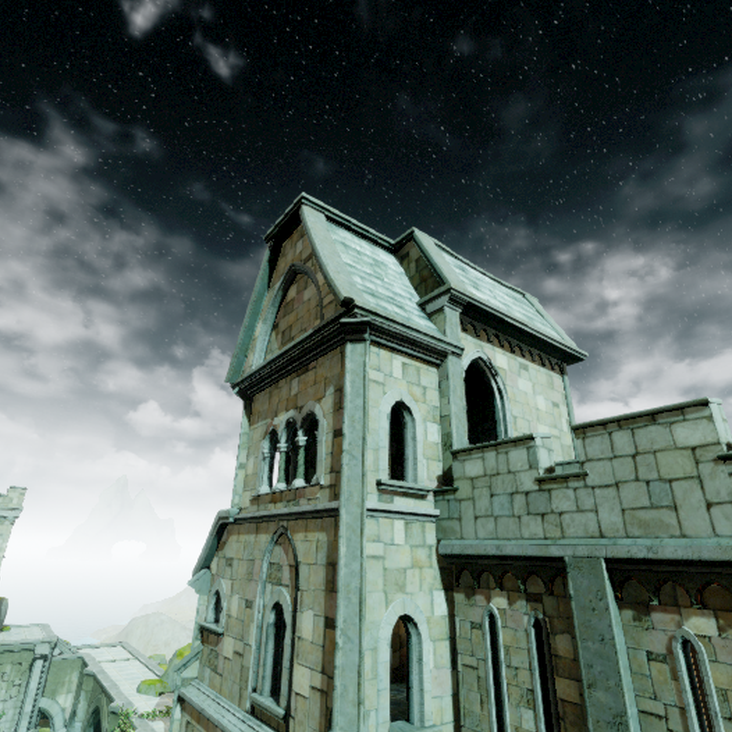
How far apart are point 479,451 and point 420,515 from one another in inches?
73.1

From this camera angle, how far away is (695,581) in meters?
6.24

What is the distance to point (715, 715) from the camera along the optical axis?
18.8ft

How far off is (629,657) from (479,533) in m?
2.96

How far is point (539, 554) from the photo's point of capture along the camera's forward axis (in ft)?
25.7

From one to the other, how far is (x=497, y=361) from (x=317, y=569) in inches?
310

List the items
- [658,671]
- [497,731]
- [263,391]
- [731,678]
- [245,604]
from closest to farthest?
[731,678] < [658,671] < [497,731] < [245,604] < [263,391]

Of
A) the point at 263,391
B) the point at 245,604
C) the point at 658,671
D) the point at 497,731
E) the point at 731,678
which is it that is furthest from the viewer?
the point at 263,391

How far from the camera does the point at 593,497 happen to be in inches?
292

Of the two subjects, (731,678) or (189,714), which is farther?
(189,714)

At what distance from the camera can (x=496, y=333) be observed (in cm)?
1366

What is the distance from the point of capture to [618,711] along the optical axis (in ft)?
20.9

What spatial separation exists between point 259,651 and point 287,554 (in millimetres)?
2316

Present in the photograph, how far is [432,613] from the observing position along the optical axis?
29.8ft

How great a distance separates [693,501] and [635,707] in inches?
120

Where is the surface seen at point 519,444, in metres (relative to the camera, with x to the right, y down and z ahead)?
(2.98, 1.53, 8.74)

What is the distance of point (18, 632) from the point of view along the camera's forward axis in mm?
35554

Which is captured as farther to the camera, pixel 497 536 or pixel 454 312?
pixel 454 312

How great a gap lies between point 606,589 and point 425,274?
29.8 ft

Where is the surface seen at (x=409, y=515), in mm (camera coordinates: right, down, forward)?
(923, 3167, 9419)

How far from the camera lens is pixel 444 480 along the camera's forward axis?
1041cm

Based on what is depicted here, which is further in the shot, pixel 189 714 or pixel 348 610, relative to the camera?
pixel 189 714

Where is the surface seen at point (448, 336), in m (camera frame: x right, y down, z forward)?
(2.14, -0.78, 11.66)
